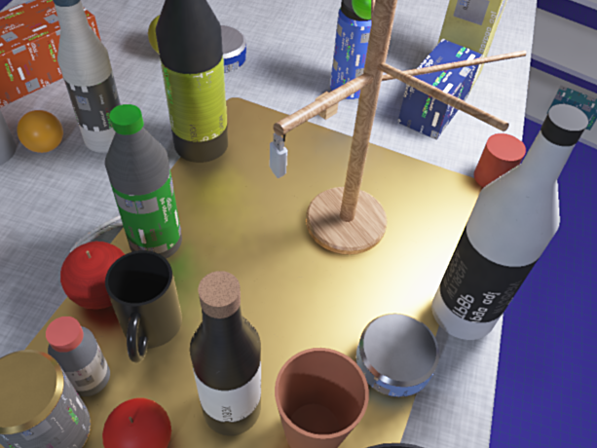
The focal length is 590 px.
[request] Work out how much farther the box at column 453, row 82 lies from the camera than the USB stick at column 278, row 156 does. Measure in inches. Don't use digits.
[reply] Twelve inches.
[request] how far away is the bottle at column 226, row 357 from the camera in this shot
Measure in inches. Don't use digits.
[reply] Nineteen inches.
[request] Estimate, in the real 3D scene, the distance from the bottle at column 226, row 357 to the USB stick at column 278, row 156. Measure in inches. Don't use digits.
[reply] Seven inches.
[request] At what distance from the camera does the cup at column 319, row 400 appear? Measure in inches. Don't use digits.
[reply] Twenty-four inches.
[request] Can you tell if pixel column 161, row 286 is more than 50 inches away from the camera? Write 1 for yes and 0 for no.
[reply] 0
[request] From the viewpoint of this shot, is pixel column 369, row 167 under 40 inches away? Write 1 for yes and 0 for no.
[reply] 1
[request] At what distance from the camera does pixel column 343, row 61 appear? Measure in inches. Don't use digits.
[reply] Thirty-four inches.
